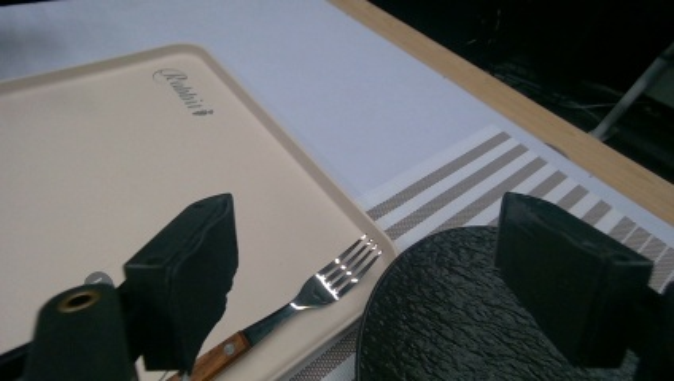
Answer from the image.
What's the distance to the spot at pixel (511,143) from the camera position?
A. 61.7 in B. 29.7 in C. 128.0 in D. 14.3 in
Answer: D
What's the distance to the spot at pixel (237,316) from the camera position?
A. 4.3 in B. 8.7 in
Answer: B
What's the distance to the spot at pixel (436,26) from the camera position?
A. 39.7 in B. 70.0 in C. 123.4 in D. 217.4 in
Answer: B
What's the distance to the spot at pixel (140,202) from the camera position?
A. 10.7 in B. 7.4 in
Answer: A
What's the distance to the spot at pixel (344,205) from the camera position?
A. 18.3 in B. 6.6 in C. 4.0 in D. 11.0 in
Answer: D
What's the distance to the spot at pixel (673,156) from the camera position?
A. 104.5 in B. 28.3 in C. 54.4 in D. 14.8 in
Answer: C
